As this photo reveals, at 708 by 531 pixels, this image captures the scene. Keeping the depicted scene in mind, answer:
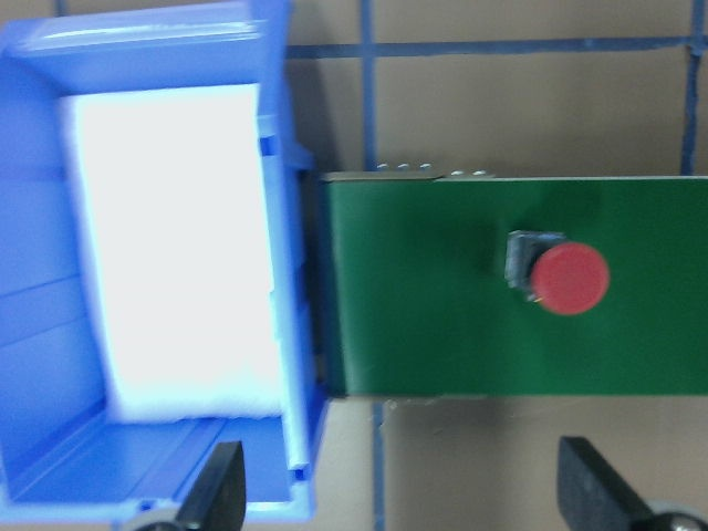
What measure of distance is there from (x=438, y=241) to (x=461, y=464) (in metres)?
0.220

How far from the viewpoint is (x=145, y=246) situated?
401 millimetres

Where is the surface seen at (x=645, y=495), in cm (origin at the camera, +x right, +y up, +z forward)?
(25.8, -20.3, 45.6)

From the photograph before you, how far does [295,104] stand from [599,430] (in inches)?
15.11

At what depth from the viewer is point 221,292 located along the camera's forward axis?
15.87 inches

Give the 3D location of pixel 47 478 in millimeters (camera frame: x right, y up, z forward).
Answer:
(-205, -139, 337)

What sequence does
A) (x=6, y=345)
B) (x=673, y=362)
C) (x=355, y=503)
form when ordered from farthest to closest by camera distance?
(x=355, y=503) → (x=673, y=362) → (x=6, y=345)

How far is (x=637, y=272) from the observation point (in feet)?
1.184

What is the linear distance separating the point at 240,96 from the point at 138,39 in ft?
0.271

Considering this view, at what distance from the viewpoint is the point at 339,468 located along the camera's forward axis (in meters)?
0.467

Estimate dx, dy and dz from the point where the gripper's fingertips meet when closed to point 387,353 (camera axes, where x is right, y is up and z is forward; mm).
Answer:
(10, -6, 217)

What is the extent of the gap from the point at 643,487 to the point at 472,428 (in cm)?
16.1

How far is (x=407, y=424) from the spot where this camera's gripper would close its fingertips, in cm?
31.0

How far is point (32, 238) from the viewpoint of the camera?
1.168ft

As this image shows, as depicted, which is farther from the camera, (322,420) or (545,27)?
(545,27)

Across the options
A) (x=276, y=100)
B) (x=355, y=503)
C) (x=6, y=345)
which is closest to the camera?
(x=276, y=100)

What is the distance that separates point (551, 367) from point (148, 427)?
0.310m

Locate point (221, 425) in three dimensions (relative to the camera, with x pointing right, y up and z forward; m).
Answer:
(-0.105, -0.123, 0.399)

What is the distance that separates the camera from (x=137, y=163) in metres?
0.394

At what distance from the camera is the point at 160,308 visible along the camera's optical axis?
16.00 inches

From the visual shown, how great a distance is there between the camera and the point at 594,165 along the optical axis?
16.50 inches

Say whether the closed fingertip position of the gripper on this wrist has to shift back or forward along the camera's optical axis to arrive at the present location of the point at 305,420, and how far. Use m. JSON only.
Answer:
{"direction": "forward", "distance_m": 0.160}

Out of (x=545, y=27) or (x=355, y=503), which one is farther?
(x=355, y=503)

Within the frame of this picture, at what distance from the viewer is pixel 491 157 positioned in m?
0.423

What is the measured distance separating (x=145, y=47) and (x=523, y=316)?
1.049ft

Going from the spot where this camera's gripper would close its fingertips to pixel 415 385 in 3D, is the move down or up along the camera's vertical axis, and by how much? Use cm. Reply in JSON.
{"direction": "down", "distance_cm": 3.0}

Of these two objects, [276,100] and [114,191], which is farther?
[114,191]
